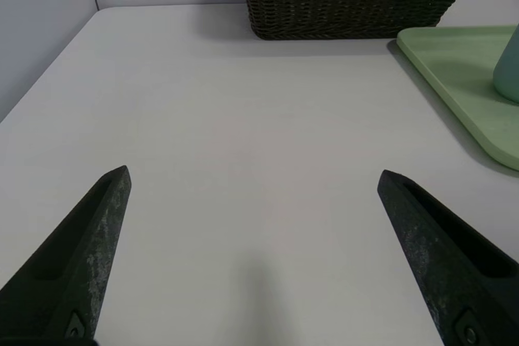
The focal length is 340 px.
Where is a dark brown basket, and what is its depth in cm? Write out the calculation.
Location: (284, 18)
Endpoints: (250, 19), (439, 19)
Apparent span = 439 - 250 = 189 px
Actual span ≈ 23.5 cm
Distance from the camera = focal length * actual span / apparent span = 340 * 23.5 / 189 = 42.3 cm
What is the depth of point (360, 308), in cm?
17.9
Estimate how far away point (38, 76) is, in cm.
40.4
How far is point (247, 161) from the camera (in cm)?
26.8
